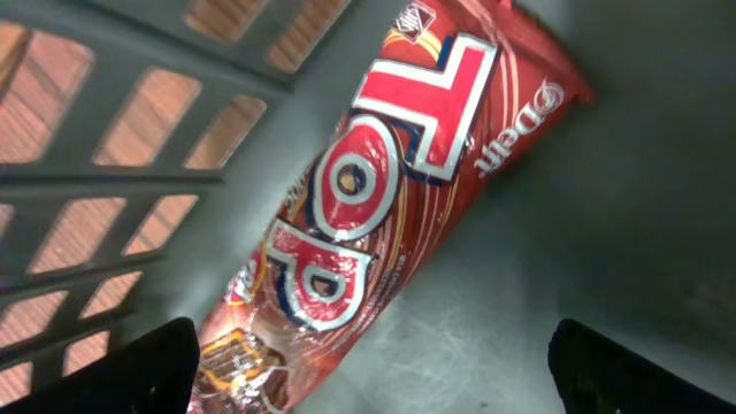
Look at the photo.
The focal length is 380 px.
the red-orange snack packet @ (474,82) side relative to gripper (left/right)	right
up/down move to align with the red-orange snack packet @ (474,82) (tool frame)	up by 6.0 cm
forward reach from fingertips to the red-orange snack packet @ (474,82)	1.8 cm
